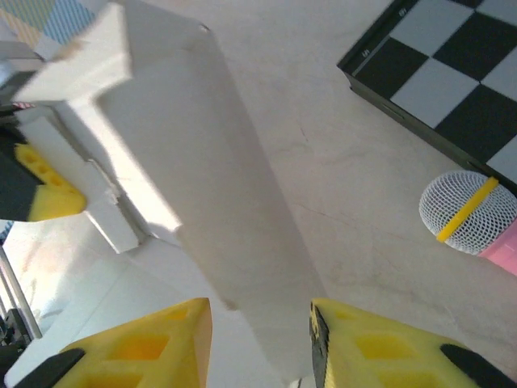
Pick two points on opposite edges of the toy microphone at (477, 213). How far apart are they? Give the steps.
Real size ≈ 4.8 cm
Opposite edges: (462, 251), (493, 179)
Apparent size = sqrt((493 - 462)^2 + (251 - 179)^2) = 78 px
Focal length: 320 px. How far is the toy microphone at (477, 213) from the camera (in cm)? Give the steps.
Distance = focal length * real size / apparent size = 320 * 4.8 / 78 = 19.7 cm
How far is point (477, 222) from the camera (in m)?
0.186
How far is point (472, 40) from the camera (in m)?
0.216
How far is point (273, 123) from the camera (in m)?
0.344
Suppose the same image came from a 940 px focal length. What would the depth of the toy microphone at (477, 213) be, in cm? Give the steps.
Distance = focal length * real size / apparent size = 940 * 4.8 / 78 = 57.8 cm
